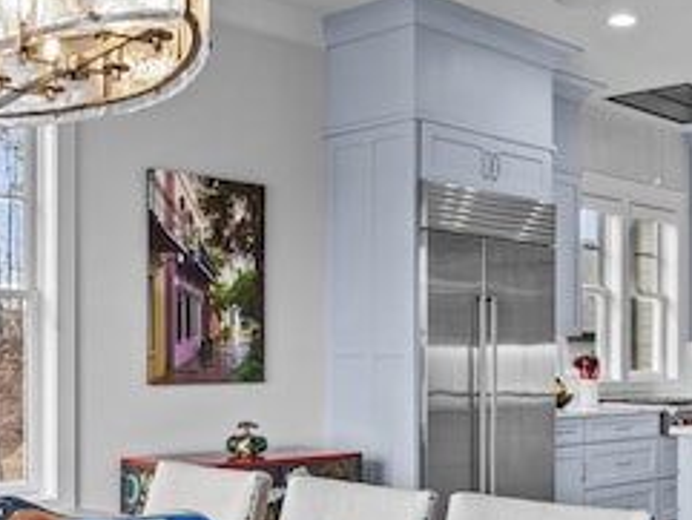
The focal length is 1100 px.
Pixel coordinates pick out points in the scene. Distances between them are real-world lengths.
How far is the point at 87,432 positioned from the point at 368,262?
1.52 meters

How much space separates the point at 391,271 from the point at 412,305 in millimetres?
205

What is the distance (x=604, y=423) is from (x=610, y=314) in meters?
1.29

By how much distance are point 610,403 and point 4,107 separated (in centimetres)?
543

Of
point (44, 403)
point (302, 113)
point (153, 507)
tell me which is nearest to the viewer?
point (153, 507)

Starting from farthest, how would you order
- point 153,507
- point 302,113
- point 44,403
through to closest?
point 302,113, point 44,403, point 153,507

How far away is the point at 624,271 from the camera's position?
294 inches

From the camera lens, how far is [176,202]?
504cm

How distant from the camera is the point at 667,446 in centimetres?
680

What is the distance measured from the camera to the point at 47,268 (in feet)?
15.4

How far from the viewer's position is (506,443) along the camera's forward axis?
18.1ft

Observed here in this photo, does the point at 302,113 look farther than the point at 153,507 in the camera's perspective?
Yes

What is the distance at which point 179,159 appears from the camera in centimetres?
508

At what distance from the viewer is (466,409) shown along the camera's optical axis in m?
5.31

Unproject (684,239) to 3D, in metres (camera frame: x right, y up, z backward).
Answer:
(2.47, 0.15, -7.86)

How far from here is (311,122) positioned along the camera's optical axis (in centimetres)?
560

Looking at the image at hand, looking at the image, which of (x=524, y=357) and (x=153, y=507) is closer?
(x=153, y=507)

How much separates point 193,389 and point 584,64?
292cm

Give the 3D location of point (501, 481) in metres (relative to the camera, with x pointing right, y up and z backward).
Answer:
(0.78, -1.12, -5.45)

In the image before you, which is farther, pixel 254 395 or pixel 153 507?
pixel 254 395

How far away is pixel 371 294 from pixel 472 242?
557 millimetres

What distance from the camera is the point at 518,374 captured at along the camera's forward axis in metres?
5.62

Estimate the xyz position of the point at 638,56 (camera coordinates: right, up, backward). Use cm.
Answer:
(162, 112, -609)
